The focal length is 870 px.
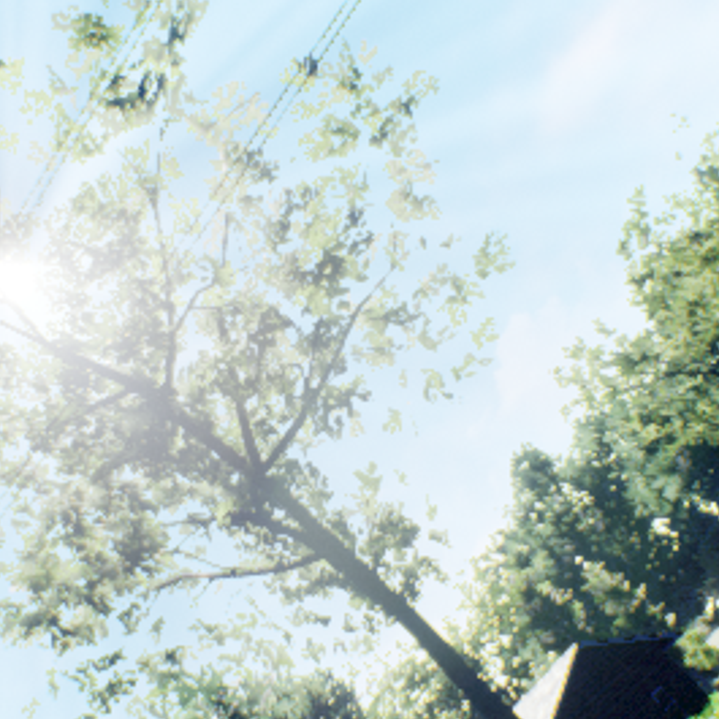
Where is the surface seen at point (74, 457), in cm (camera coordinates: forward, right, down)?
(1971, -673, 232)

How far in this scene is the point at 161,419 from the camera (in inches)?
767

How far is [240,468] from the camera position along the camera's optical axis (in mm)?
20914

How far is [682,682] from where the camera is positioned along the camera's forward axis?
37.9m

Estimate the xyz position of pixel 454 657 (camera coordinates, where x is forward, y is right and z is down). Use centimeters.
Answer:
(2023, 210, 698)

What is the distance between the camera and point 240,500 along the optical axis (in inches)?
981

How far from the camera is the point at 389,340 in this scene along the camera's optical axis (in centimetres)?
2267

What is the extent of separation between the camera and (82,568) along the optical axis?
21558mm

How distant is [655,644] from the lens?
39.2m

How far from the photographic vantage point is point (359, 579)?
2084cm

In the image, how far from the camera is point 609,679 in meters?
36.0
